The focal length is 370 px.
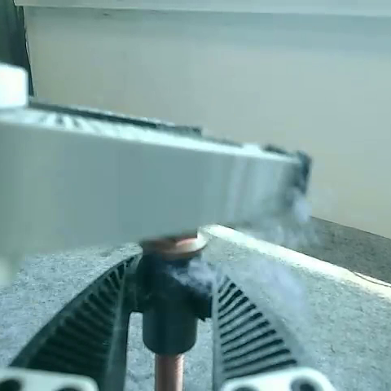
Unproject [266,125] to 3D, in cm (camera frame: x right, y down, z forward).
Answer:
(9.5, -9.4, 48.9)

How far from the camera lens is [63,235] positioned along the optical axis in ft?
0.198

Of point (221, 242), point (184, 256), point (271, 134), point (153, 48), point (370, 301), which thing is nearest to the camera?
point (184, 256)

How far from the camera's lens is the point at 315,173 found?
0.474 meters

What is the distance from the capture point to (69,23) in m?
0.625

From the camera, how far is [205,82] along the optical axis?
1.699 feet

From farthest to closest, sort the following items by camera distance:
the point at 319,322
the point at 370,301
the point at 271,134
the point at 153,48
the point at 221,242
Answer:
the point at 153,48 > the point at 271,134 > the point at 221,242 > the point at 370,301 > the point at 319,322

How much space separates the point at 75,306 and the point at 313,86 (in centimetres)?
41.6

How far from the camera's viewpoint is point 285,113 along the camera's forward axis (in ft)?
1.538

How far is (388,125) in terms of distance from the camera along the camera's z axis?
40.9 cm

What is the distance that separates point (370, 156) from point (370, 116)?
1.78 inches

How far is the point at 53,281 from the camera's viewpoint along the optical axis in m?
0.344

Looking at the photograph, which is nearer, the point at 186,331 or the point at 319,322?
the point at 186,331

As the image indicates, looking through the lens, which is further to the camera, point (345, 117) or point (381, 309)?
point (345, 117)

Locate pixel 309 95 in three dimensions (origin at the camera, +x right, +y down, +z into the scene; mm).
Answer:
(138, -120, 445)

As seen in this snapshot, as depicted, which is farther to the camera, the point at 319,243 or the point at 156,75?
the point at 156,75

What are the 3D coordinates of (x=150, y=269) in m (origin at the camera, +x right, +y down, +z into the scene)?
(-0.013, 0.022, 0.111)

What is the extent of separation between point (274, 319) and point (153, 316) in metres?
0.040

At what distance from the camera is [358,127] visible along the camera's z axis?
1.400 ft

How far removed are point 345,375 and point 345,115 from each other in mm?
285

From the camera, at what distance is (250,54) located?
1.538ft

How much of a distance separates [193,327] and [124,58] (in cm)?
54.8

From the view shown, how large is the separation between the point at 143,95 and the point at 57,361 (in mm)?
549
